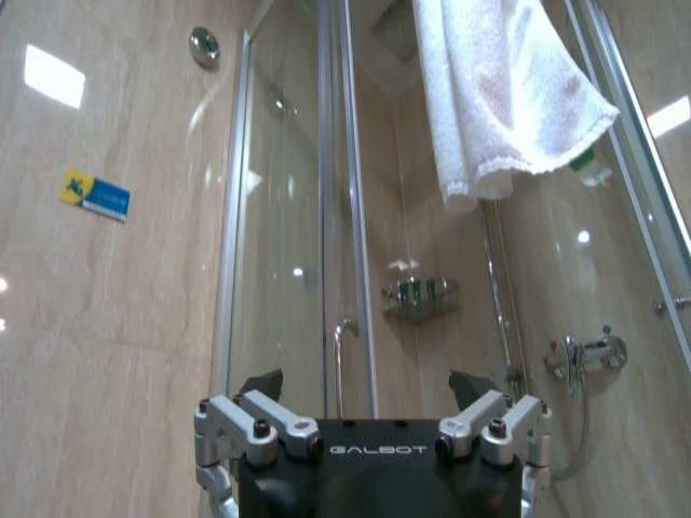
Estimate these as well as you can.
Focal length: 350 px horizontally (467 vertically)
Query: So how far away from us is point (73, 438) in this picture?
Result: 65.0 cm
Query: Point (443, 401) and point (543, 375): which is further from the camera?
Result: point (443, 401)
Query: Find the depth of point (343, 219).
Result: 66.6 cm
Query: Camera-to-point (408, 329) range?
Result: 148.3 cm
Query: i need the depth for point (450, 322)
Result: 141.1 cm
Query: Give the depth of point (537, 139) relative to the camera.
Result: 46.1 cm
Query: How far is it from point (443, 401) over to point (408, 329)?
Result: 25.4 cm
